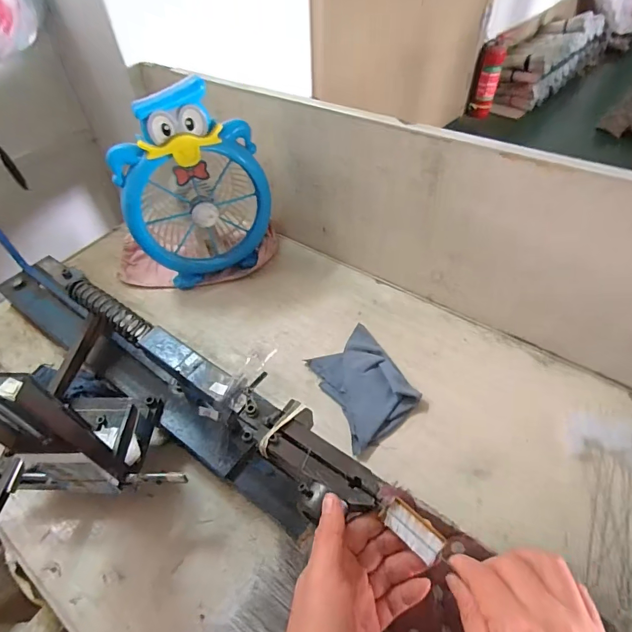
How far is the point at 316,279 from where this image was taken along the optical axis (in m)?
0.72

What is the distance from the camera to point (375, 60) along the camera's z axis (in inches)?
78.58

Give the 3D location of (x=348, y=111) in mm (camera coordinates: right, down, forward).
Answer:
(45, -285, 553)

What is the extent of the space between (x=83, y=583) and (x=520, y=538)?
0.48 metres

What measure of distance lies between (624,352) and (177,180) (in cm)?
67.2

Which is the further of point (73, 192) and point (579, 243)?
point (73, 192)

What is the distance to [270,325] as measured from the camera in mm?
651

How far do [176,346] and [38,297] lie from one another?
402mm

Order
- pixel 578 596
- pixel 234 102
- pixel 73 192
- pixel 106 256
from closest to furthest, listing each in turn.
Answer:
1. pixel 578 596
2. pixel 234 102
3. pixel 106 256
4. pixel 73 192

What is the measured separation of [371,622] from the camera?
28.9cm

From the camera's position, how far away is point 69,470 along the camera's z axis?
38.1cm

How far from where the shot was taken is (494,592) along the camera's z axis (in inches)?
9.58

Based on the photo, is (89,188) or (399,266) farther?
(89,188)

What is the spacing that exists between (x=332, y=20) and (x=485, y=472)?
77.35 inches

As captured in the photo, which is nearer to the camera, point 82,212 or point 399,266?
point 399,266

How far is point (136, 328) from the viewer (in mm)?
453

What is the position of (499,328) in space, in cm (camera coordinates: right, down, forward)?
(28.6, 1.9, 62.0)

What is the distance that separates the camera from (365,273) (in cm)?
71.8

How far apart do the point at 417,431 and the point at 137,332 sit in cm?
37.1

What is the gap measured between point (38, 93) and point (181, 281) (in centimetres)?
63.5

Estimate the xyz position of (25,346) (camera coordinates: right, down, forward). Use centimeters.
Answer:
(-48.3, 5.1, 66.1)

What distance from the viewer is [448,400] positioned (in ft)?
1.82

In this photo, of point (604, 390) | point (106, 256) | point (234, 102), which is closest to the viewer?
point (604, 390)
